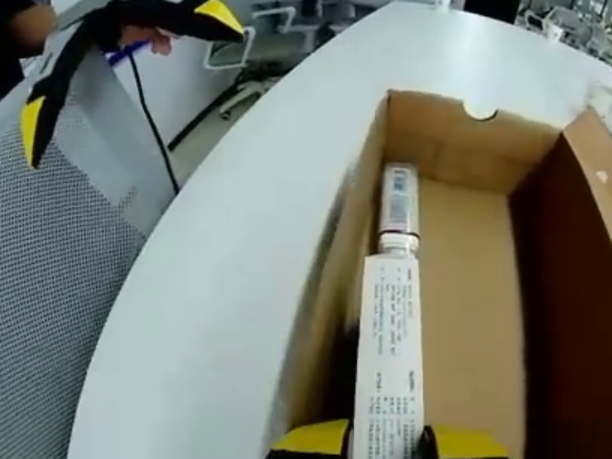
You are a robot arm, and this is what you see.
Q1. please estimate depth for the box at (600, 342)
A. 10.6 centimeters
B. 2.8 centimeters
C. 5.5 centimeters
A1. A. 10.6 centimeters

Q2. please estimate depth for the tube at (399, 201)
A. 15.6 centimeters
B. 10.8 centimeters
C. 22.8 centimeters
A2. C. 22.8 centimeters

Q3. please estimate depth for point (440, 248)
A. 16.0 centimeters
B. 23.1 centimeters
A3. B. 23.1 centimeters

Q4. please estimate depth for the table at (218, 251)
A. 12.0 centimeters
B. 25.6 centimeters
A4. B. 25.6 centimeters

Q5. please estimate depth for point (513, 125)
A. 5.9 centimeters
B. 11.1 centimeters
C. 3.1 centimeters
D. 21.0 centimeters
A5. D. 21.0 centimeters

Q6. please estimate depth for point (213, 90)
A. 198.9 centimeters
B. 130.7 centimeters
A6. A. 198.9 centimeters

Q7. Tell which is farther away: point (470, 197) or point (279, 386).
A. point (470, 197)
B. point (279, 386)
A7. A. point (470, 197)

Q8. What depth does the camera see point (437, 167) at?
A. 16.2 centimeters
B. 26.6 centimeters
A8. B. 26.6 centimeters

